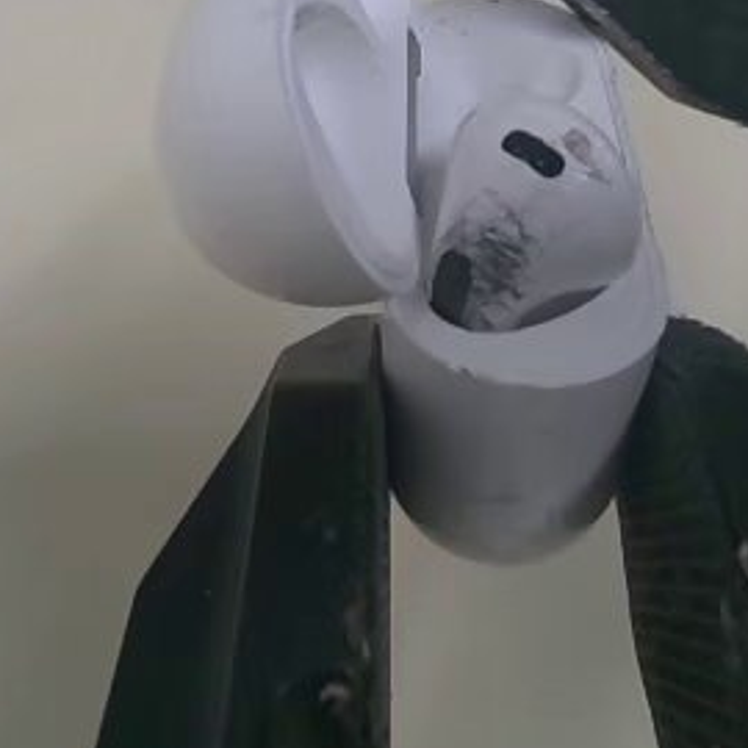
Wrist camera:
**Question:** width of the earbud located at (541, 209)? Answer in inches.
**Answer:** 0.6 in

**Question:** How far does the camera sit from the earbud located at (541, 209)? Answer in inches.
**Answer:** 2.9 in

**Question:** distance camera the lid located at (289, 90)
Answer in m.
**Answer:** 0.065 m

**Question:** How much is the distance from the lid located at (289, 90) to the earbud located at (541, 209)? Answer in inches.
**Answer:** 0.8 in

